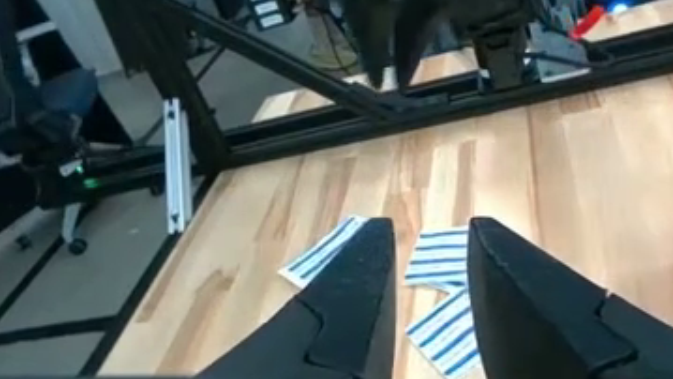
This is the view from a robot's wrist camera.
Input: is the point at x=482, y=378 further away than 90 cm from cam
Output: No.
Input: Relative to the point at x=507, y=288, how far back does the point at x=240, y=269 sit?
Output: 50.4 cm.
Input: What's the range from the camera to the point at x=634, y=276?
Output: 40.3 cm.
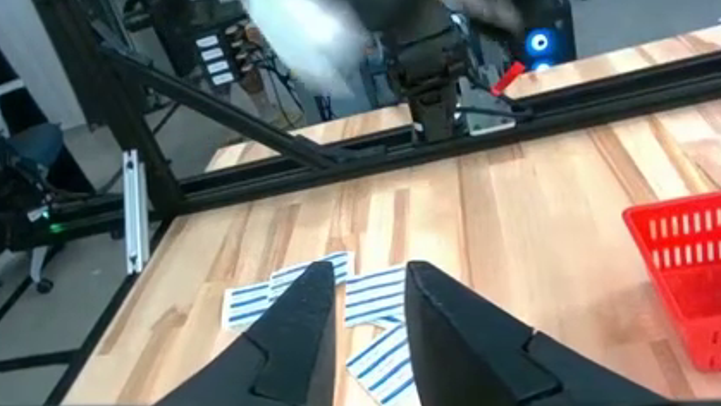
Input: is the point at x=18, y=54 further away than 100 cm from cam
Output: Yes.
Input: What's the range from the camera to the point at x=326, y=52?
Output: 31.0 cm.
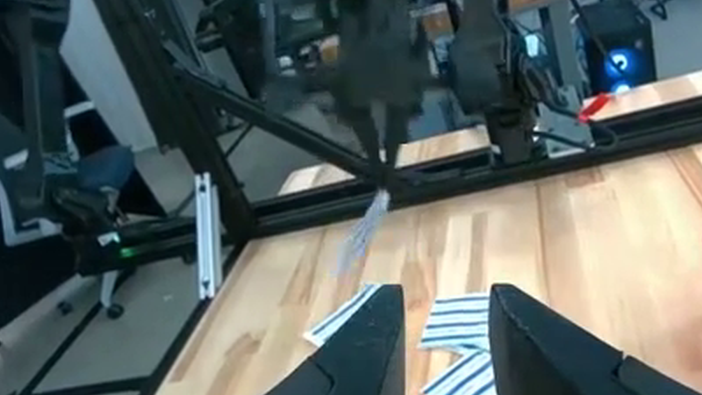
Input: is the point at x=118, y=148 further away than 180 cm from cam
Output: Yes.
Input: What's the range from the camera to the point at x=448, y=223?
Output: 62.5 cm.
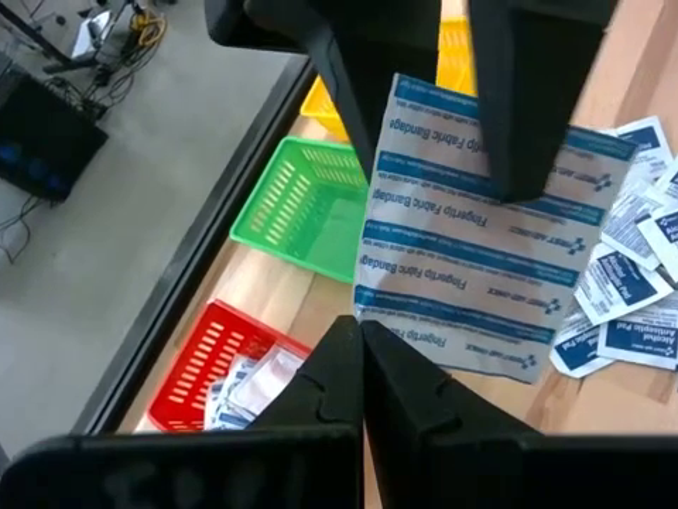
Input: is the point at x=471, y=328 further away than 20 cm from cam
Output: No.
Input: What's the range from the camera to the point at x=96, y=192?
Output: 234.8 cm.
